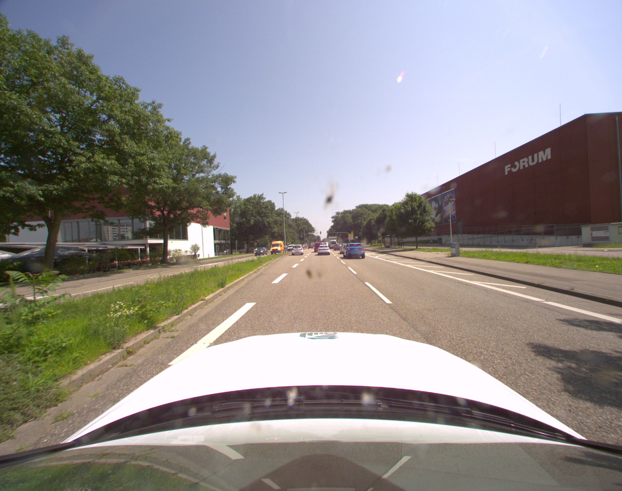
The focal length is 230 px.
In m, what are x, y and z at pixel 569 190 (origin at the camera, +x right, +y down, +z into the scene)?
(25.57, -5.33, 23.38)

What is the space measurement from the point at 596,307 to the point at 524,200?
31.3 metres

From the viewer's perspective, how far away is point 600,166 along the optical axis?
21638 mm

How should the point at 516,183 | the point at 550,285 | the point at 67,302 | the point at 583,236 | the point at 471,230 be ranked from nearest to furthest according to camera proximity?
the point at 67,302 < the point at 550,285 < the point at 583,236 < the point at 516,183 < the point at 471,230

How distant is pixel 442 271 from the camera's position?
11772mm

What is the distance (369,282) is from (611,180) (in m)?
29.3

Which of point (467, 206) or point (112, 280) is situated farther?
point (467, 206)

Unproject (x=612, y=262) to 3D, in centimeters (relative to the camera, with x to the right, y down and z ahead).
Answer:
(1148, 71, 898)

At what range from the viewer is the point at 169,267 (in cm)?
2317

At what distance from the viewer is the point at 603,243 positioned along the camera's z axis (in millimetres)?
17260

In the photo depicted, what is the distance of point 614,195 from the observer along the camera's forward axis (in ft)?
70.9

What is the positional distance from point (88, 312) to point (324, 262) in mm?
16181

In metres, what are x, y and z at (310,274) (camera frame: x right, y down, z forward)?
(-0.24, 1.51, 11.89)

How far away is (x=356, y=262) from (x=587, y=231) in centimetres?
1964

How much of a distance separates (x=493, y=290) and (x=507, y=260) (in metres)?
8.56

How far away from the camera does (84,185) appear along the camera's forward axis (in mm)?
14204

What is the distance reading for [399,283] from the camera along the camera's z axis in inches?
335

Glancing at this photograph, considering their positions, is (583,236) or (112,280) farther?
(583,236)

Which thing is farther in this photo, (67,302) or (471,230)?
(471,230)

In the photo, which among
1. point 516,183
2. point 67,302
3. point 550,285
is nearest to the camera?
point 67,302

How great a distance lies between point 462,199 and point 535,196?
14.2 metres

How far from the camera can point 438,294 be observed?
666 centimetres

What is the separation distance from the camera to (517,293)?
6521mm
